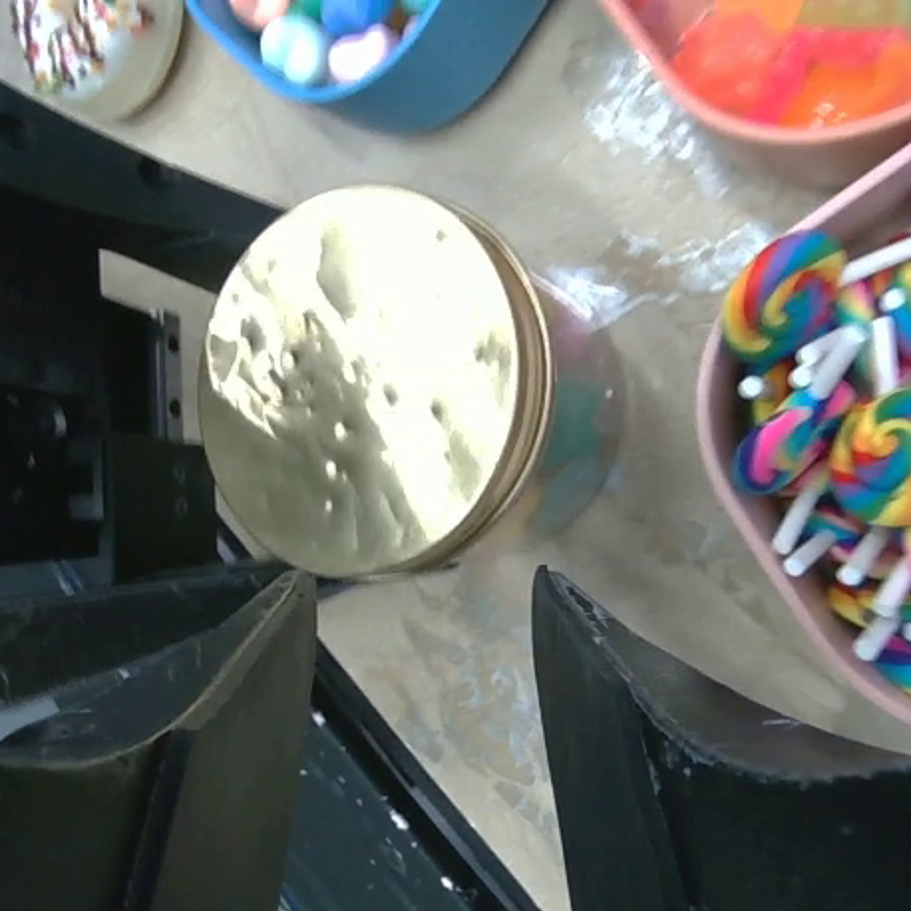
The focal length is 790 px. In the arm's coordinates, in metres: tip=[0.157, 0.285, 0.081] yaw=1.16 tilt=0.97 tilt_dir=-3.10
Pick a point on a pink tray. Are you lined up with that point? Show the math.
Pink tray: at (850, 454)
Where the gripper would land, going straight down: (570, 547)
Offset right in the picture ≈ 0.070 m
Offset up in the picture ≈ 0.025 m
Picture right, in the arm's axes = (cos(yaw), sin(yaw)) = (cos(1.16), sin(1.16)) = (0.399, 0.917)
Picture up, in the arm's axes = (-sin(yaw), cos(yaw)) = (-0.917, 0.399)
Move = offset right · picture right + offset up · picture up = 0.070 · (0.399, 0.917) + 0.025 · (-0.917, 0.399) = (0.005, 0.074) m
New position = tip + move = (0.157, 0.285) + (0.005, 0.074) = (0.162, 0.359) m
Length of the move = √(0.005² + 0.074²) = 0.074 m
Lined up (within 0.02 m)? 0.074 ≥ 0.02, so no
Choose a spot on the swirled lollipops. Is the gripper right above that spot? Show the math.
Swirled lollipops: at (890, 448)
Where the gripper would land, going straight down: (570, 547)
Offset right in the picture ≈ 0.076 m
Offset up in the picture ≈ 0.026 m
Picture right, in the arm's axes = (cos(yaw), sin(yaw)) = (cos(1.16), sin(1.16)) = (0.399, 0.917)
Picture up, in the arm's axes = (-sin(yaw), cos(yaw)) = (-0.917, 0.399)
Move = offset right · picture right + offset up · picture up = 0.076 · (0.399, 0.917) + 0.026 · (-0.917, 0.399) = (0.006, 0.080) m
New position = tip + move = (0.157, 0.285) + (0.006, 0.080) = (0.163, 0.365) m
Length of the move = √(0.006² + 0.080²) = 0.080 m
Lined up (within 0.02 m)? 0.080 ≥ 0.02, so no
